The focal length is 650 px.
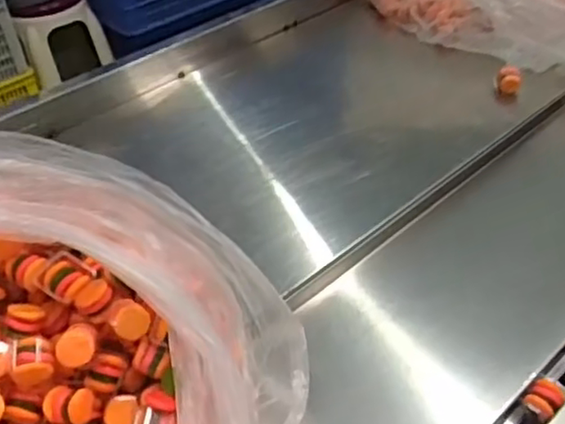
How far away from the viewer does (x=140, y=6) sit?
2.21 meters

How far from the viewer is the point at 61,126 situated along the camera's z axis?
0.88 meters

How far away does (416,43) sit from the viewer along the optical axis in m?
1.04

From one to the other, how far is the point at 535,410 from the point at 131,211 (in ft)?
1.34

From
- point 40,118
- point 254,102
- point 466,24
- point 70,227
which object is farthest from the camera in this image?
point 254,102

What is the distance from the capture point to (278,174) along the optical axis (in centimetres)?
93.0

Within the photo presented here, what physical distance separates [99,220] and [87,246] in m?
0.02

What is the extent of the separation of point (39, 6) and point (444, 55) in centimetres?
166.1

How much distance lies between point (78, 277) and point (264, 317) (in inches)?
6.63

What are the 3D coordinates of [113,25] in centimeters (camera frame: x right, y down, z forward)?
(-55.5, -61.3, 224.5)

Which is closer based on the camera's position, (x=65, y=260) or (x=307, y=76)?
(x=65, y=260)

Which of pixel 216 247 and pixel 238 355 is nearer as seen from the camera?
pixel 238 355

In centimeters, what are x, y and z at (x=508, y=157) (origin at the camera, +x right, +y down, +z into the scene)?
(30.3, -7.3, 85.9)

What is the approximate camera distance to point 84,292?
544 mm

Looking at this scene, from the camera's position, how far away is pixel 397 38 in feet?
3.49

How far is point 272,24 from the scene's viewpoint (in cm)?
119.3

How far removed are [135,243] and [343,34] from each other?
0.72 meters

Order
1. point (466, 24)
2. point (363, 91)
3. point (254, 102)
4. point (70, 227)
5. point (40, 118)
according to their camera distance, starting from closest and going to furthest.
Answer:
point (70, 227) → point (40, 118) → point (466, 24) → point (363, 91) → point (254, 102)

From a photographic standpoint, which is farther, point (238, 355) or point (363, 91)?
point (363, 91)

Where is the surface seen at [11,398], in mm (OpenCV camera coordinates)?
(-214, 148, 524)

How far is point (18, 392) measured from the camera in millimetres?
527

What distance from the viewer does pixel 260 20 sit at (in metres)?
1.21

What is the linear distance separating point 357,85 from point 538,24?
325 mm
